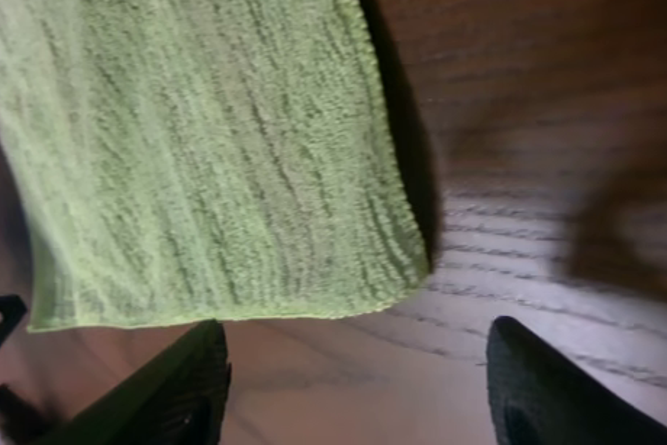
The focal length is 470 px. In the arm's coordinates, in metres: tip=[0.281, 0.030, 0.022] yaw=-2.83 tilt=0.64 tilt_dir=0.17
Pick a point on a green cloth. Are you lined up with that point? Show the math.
Green cloth: at (170, 54)
Where the gripper would land if lowered straight down: (434, 278)
Error right in the picture ≈ -0.109 m
Error up in the picture ≈ 0.051 m
Picture right, in the arm's axes = (cos(yaw), sin(yaw)) = (cos(-2.83), sin(-2.83)) = (-0.952, -0.307)
Picture up, in the arm's axes = (-sin(yaw), cos(yaw)) = (0.307, -0.952)
Move = error right × picture right + error up × picture up = -0.109 × (-0.952, -0.307) + 0.051 × (0.307, -0.952) = (0.119, -0.015) m
Target = tip + move = (0.281, 0.030) + (0.119, -0.015) = (0.400, 0.015) m
Length of the move = √(0.119² + (-0.015)²) = 0.120 m
Lined up (within 0.02 m)? 0.120 ≥ 0.02, so no
